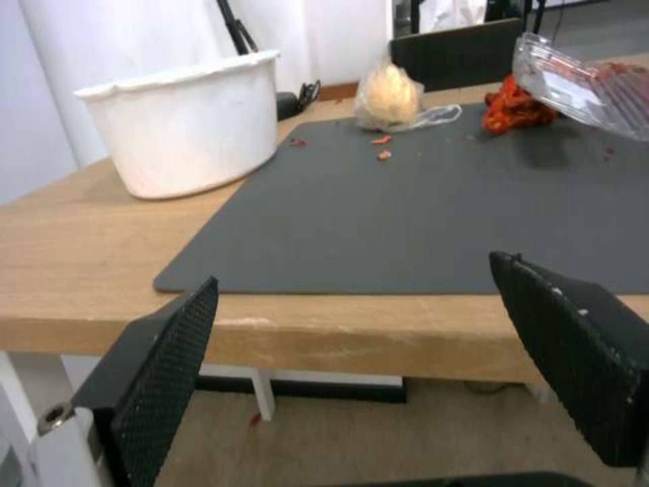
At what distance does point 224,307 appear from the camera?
192 millimetres

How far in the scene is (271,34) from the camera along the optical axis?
76.3 cm

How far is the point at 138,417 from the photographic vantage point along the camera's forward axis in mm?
73

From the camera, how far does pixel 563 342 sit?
0.280 ft

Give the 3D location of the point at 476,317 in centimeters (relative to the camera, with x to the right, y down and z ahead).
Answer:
(7.2, 2.5, 15.6)

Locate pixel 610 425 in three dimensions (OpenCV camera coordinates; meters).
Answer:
(0.063, 0.029, 0.072)

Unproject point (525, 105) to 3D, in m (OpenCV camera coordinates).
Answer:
(0.228, -0.122, 0.369)

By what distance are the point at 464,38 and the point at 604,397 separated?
2.088 ft

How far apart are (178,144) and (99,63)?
742 millimetres

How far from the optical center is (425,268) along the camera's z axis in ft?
0.627

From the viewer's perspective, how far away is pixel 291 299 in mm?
188

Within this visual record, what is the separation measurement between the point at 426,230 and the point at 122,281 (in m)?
0.220

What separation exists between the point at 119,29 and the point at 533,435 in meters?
1.461

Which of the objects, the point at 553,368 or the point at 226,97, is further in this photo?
the point at 226,97

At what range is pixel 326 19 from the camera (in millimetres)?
701

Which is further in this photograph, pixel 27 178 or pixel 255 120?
pixel 27 178

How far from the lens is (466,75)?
61.9cm

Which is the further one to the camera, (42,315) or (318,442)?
(318,442)

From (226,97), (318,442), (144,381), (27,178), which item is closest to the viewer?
(144,381)

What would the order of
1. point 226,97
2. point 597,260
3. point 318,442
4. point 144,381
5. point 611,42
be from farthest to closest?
point 611,42 > point 318,442 > point 226,97 > point 597,260 > point 144,381

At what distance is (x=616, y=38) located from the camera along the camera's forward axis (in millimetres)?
2262

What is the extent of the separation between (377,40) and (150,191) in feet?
1.767

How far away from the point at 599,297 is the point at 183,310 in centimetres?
11.2
